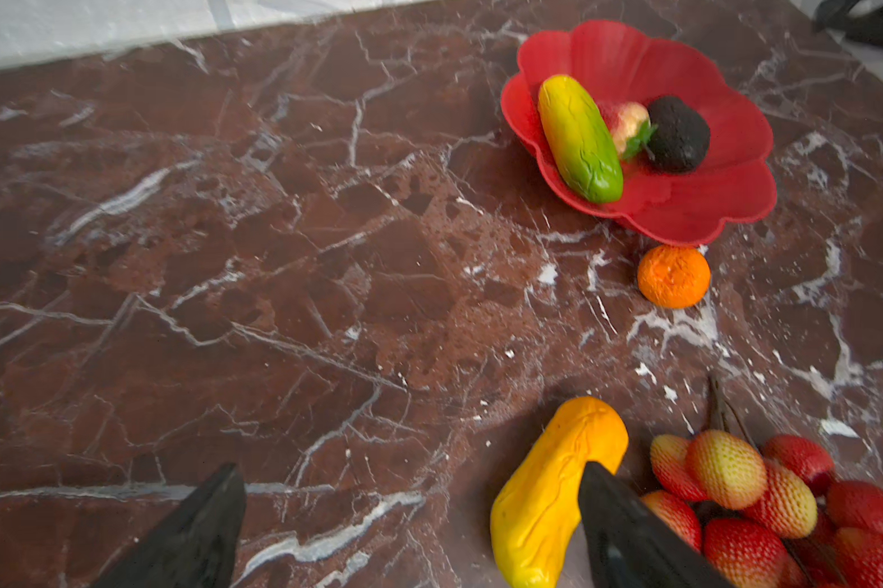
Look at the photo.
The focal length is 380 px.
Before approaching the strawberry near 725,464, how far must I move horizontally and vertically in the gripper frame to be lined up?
right by 6.8 inches, down by 3.7 inches
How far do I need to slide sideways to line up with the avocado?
right by 9.6 inches
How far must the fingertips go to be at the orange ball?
11.3 inches
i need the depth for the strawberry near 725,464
8.1 inches
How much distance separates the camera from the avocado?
13.4 inches
